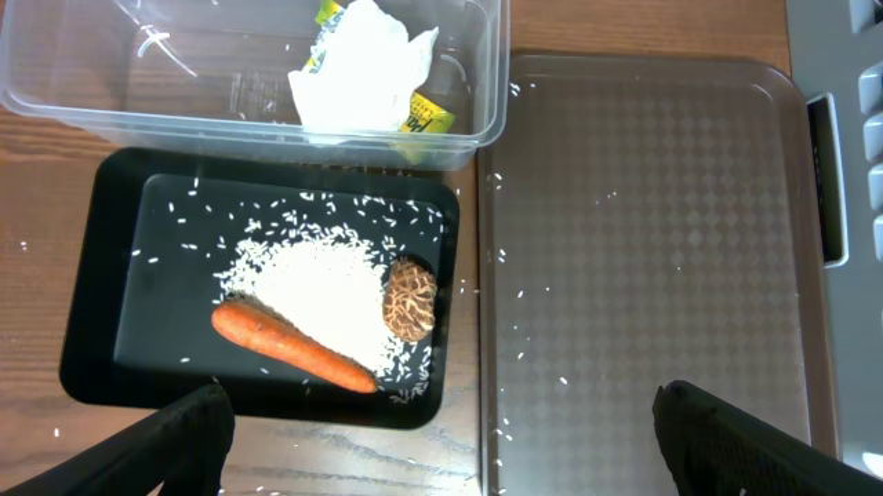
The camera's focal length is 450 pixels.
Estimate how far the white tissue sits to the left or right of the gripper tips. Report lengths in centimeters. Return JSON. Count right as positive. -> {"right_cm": -7.1}
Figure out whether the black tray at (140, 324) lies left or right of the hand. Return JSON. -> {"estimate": "left"}
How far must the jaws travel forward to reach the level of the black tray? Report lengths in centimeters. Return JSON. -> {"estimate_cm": 21.9}
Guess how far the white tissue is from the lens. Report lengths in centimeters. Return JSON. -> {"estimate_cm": 34.2}
